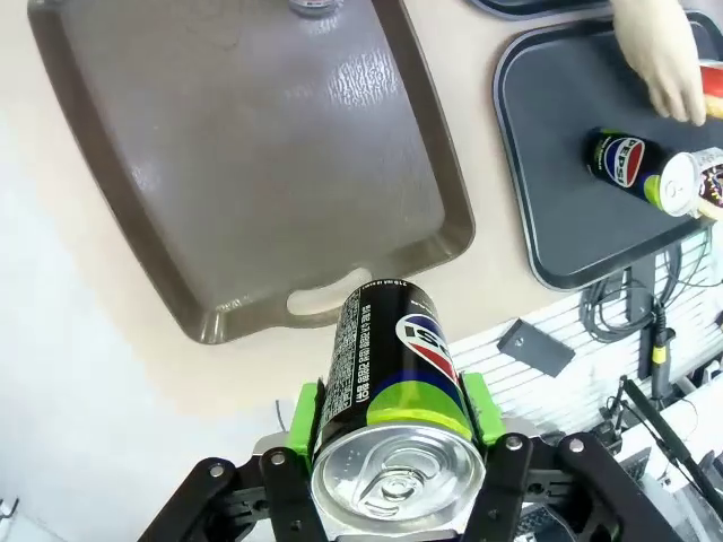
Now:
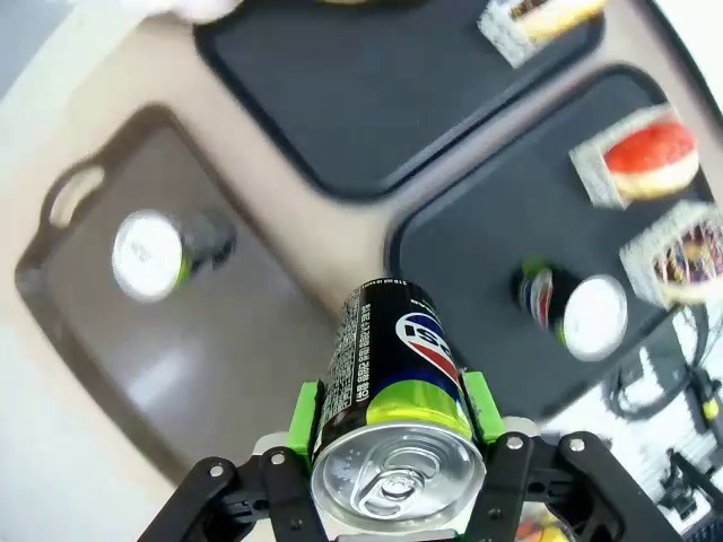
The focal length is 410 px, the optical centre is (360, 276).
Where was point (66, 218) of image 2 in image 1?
out of view
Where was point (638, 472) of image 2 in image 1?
[582, 395]
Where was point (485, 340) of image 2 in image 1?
[546, 189]
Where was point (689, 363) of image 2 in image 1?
[656, 303]
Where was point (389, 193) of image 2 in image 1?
[510, 19]
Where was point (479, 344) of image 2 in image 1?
[540, 192]
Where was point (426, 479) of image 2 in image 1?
moved
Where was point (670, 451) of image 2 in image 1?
[623, 378]
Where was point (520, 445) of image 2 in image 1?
on the gripper
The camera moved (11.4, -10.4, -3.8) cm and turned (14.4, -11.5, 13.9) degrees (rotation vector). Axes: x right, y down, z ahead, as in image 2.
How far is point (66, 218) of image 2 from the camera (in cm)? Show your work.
Match in image 1: out of view, so can't triangulate
Depth by eye: about 34.9 cm
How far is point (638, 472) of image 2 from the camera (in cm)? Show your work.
Match in image 1: (582, 395)
Lens distortion: too large to triangulate
Depth by eye: about 58.6 cm
